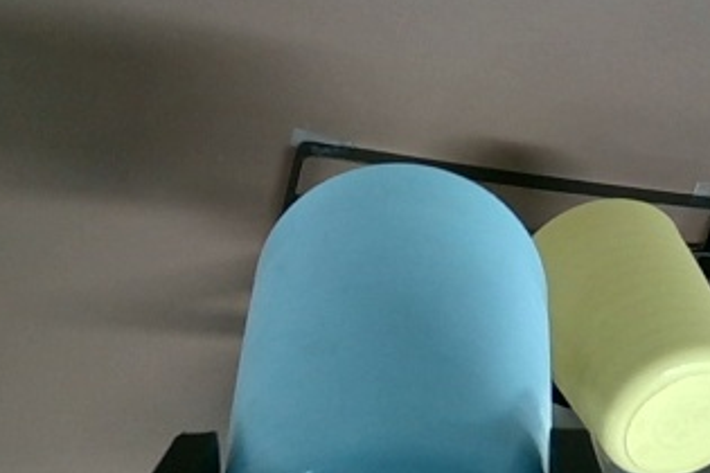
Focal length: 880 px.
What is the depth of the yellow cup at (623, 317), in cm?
31.7
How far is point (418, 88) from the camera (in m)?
0.40
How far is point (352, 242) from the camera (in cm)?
18.2
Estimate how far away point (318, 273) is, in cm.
17.6
